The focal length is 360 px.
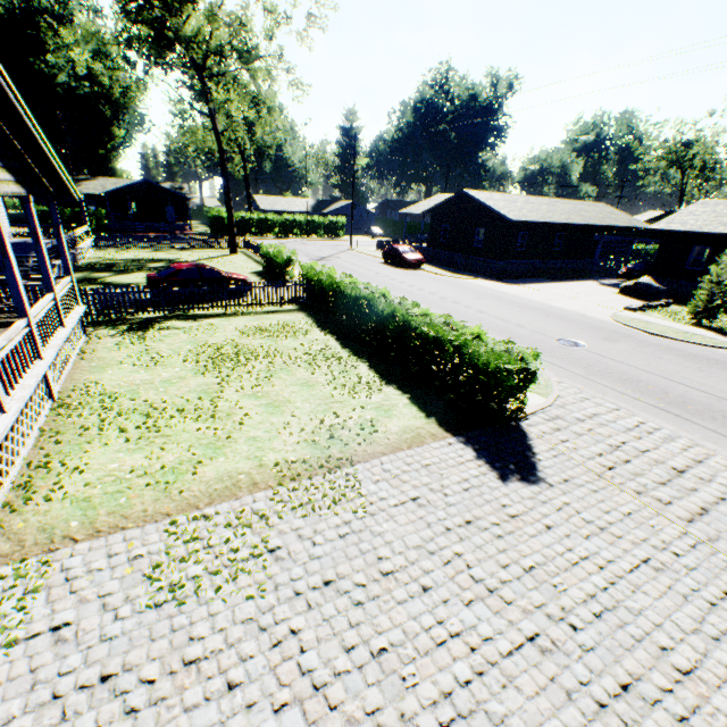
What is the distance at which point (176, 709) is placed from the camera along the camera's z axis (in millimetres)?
3607

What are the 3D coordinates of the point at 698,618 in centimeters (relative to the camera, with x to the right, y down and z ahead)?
(436, 332, 474)

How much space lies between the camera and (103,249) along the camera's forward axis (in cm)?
3216

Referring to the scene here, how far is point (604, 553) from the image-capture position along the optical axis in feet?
18.3

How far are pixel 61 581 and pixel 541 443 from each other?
874cm

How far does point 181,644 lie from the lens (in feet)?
13.6

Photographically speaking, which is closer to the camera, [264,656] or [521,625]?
[264,656]

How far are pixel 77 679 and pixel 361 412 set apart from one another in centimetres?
635

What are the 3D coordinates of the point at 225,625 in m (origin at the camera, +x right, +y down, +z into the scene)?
(-1.65, 3.13, 4.34)

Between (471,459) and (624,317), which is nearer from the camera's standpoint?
(471,459)

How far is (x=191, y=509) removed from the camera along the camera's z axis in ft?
19.5

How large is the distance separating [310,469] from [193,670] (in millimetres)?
3366

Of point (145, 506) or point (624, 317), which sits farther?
point (624, 317)

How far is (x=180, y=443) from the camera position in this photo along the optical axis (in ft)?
24.6

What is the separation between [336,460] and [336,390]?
3.05 m

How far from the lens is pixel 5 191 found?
7562mm

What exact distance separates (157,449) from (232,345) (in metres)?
5.59

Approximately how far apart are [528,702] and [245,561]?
3718 millimetres

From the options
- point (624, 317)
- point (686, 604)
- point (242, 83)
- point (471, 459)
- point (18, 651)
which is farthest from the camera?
point (242, 83)

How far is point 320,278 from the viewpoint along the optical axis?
1698 centimetres

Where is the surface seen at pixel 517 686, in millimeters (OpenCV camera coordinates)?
(1669, 3504, 3941)

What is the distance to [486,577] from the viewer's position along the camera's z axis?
5.11 meters

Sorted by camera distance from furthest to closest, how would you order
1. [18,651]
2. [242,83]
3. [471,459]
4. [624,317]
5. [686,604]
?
[242,83] > [624,317] > [471,459] > [686,604] > [18,651]
